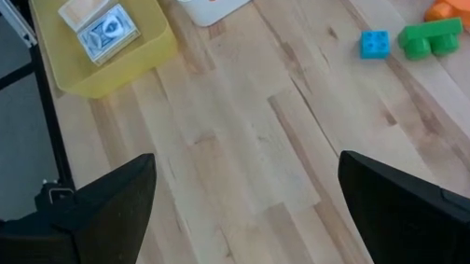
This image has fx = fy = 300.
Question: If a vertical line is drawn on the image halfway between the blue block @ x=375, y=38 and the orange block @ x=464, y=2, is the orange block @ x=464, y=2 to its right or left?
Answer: right

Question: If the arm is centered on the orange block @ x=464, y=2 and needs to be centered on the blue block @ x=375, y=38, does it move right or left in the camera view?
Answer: left

